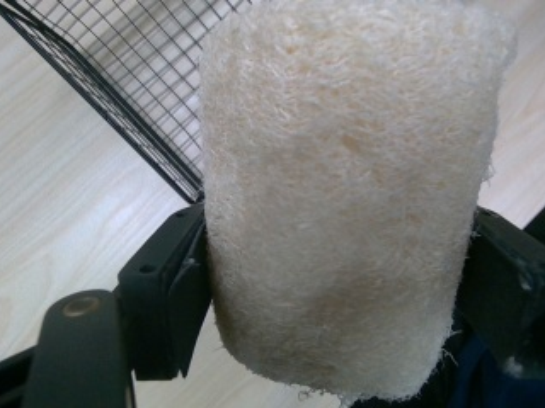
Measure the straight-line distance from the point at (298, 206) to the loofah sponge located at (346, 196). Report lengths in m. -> 0.008 meters
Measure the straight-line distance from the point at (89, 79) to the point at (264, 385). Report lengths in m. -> 0.267 meters
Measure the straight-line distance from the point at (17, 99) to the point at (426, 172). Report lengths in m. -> 0.302 meters
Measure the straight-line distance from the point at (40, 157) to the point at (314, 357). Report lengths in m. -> 0.273 meters
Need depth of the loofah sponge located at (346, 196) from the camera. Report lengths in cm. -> 6.2 centimeters
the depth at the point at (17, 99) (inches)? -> 10.7 inches
